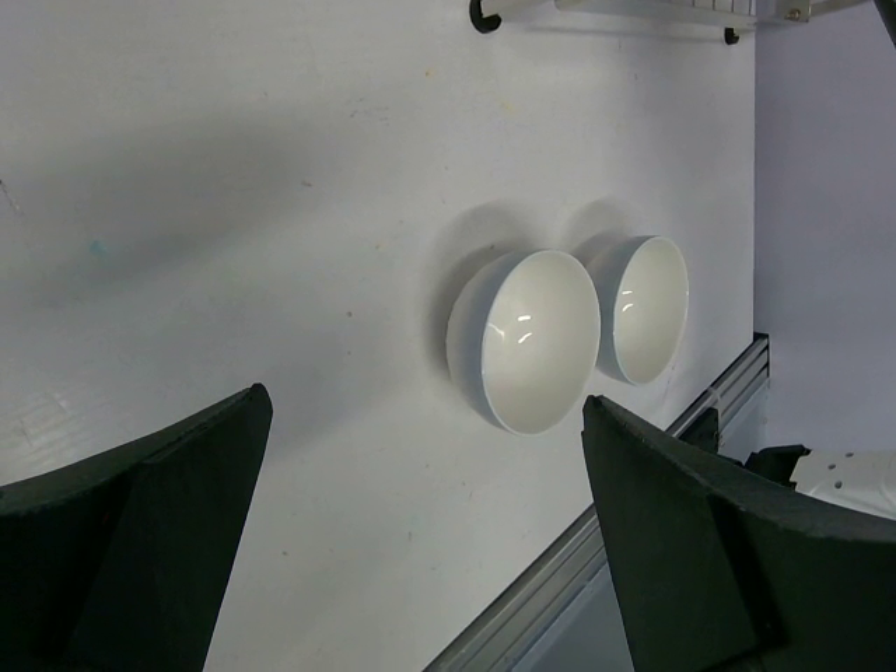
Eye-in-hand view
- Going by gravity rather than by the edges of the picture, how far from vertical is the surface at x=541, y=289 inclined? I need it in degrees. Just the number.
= 6
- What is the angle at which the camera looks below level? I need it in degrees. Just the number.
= 47
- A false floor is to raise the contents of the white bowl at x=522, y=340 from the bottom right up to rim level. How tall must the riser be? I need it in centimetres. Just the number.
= 6.1
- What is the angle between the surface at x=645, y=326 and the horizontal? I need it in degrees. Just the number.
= 57
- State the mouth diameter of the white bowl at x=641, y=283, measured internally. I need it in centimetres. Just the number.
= 11.1
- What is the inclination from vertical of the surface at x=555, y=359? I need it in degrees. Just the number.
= 14
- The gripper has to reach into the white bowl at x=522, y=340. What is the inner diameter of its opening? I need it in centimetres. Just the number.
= 11.1
